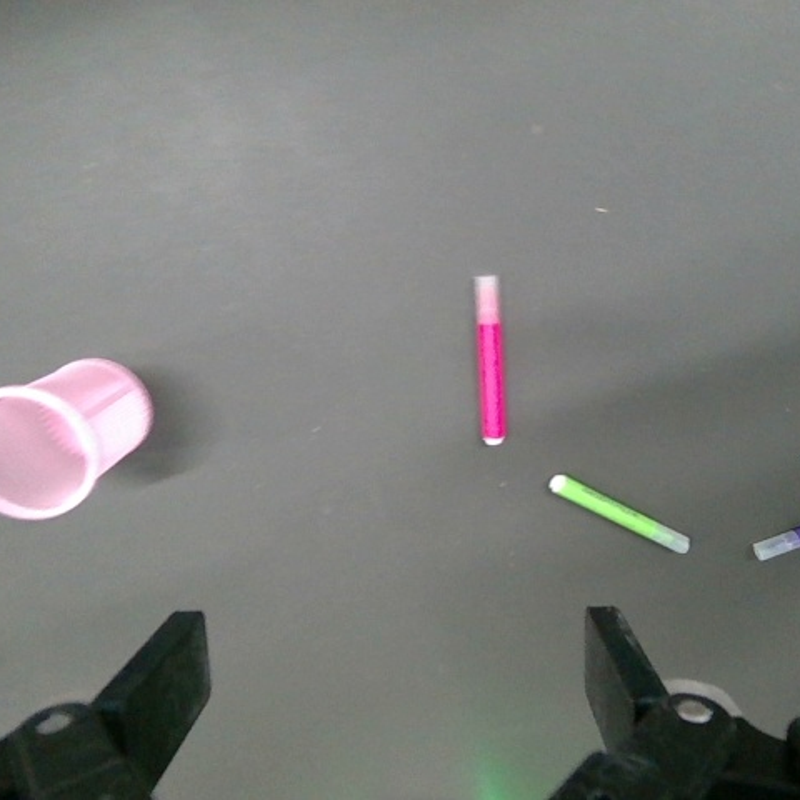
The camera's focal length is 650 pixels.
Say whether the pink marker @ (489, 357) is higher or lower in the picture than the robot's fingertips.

The pink marker @ (489, 357) is higher in the picture.

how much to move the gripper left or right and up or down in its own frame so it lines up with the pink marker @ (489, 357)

Move 0.047 m to the right and 0.071 m up.

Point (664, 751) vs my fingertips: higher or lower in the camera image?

Point (664, 751) is lower in the camera image.

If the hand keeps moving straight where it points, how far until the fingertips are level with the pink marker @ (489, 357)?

About 0.337 m along the axis.

